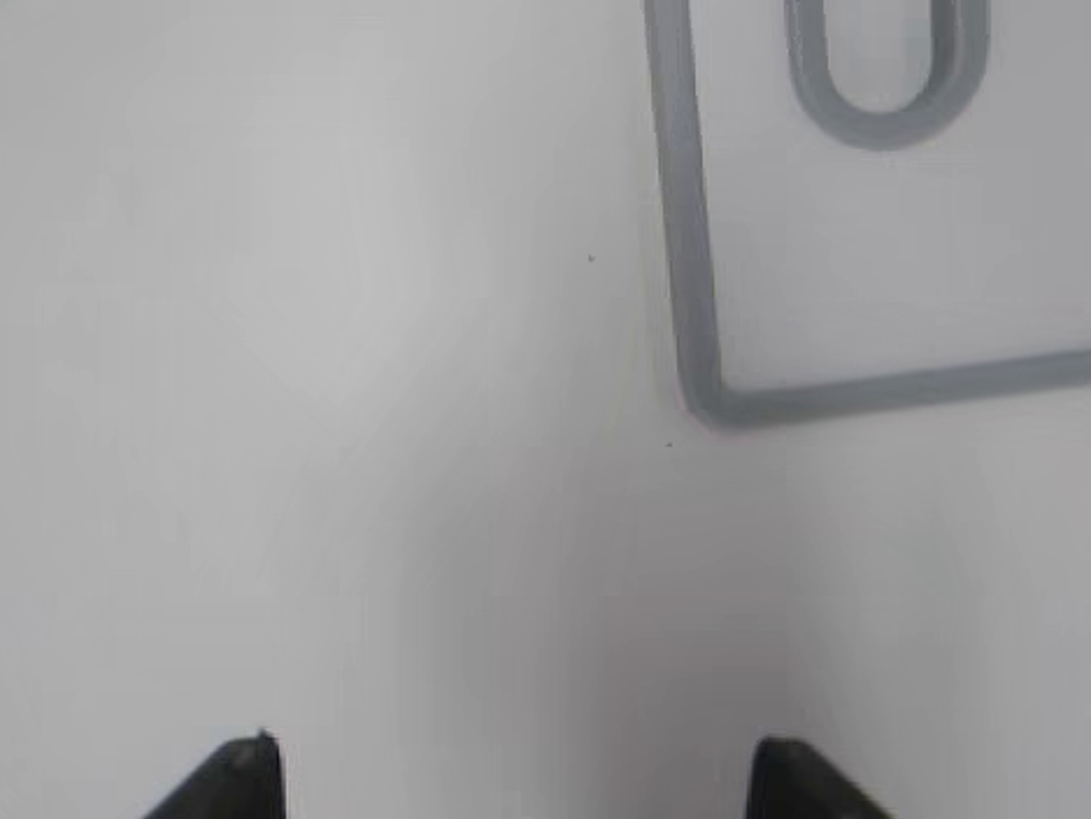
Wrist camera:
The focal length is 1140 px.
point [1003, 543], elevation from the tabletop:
0.0 cm
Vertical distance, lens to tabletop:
25.8 cm
